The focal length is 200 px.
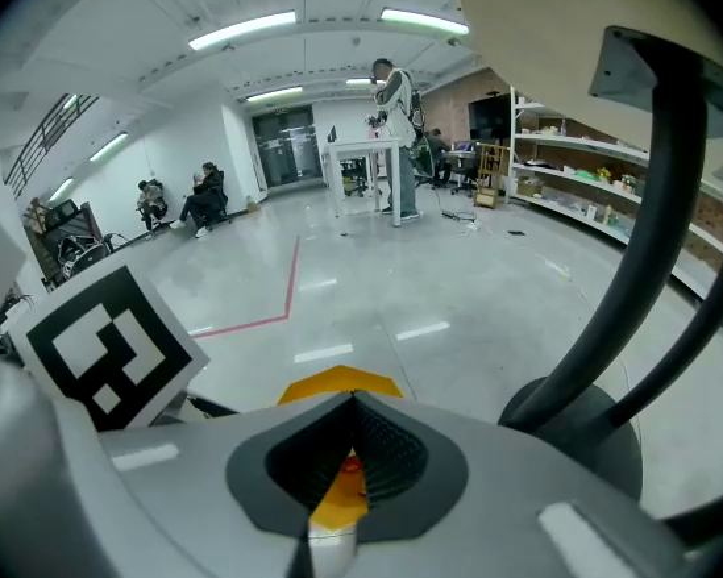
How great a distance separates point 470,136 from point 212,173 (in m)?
4.778

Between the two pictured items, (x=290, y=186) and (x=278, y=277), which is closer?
(x=278, y=277)

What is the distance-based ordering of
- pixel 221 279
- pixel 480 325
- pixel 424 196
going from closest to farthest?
pixel 480 325
pixel 221 279
pixel 424 196

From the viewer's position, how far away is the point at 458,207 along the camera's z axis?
2318mm

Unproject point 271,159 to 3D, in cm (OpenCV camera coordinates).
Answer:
(-217.8, -319.5, 419.7)

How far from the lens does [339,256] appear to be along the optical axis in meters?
1.372

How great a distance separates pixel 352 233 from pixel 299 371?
1.367 metres

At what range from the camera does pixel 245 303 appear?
3.295ft

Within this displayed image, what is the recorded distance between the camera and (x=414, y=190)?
1.866m

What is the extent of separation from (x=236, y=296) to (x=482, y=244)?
5.613 feet

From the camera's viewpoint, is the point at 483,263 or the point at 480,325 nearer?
the point at 480,325

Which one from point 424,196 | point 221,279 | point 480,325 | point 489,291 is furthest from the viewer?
point 424,196

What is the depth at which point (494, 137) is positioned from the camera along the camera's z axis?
2.491m

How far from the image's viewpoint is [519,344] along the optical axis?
2.028 feet

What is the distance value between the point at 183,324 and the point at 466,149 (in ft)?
16.672

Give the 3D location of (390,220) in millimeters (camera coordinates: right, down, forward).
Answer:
(297, -701, 1983)

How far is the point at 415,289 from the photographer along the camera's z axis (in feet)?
3.174

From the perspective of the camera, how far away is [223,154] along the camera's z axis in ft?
9.793

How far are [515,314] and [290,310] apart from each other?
3.360 ft

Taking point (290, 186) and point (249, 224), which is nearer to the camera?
point (249, 224)

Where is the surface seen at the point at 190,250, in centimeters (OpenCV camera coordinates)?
(-226.9, -52.5, 214.5)

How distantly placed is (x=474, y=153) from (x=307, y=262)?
3847 mm

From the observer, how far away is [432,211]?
218.8cm
